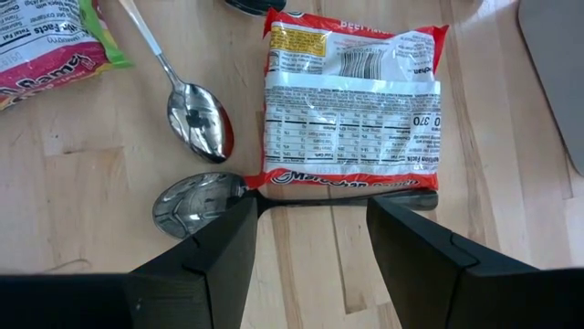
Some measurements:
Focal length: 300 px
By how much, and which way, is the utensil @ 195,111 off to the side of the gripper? 71 millimeters left to line up with the utensil @ 195,111.
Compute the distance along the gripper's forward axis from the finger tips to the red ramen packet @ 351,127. Roughly 90 millimeters.
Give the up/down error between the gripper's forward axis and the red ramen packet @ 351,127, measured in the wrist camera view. Around 10 millimeters up, I think.
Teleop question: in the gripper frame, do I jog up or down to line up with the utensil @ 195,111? In the end effector's frame, the vertical direction toward the utensil @ 195,111 is up.
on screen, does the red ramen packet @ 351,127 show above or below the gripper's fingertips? In the picture, the red ramen packet @ 351,127 is above the gripper's fingertips.
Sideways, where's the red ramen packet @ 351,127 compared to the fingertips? I'd say 28 millimeters right.
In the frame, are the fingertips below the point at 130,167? Yes.
